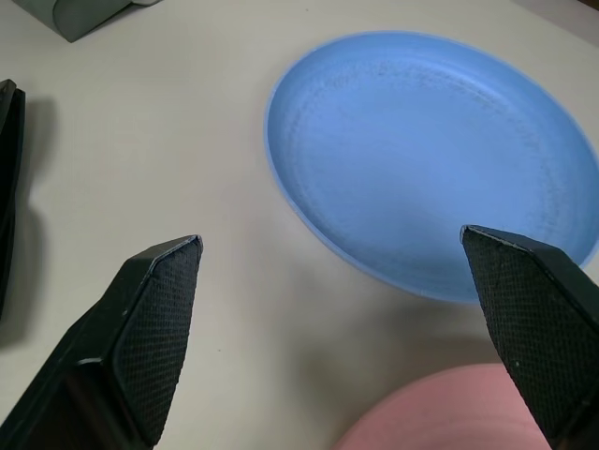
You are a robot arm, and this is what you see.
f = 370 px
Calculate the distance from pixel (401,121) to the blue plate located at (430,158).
3.5 cm
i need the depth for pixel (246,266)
18.7 cm
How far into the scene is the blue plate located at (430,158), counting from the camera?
24.0 cm
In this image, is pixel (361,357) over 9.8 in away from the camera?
no
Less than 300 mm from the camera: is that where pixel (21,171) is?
yes
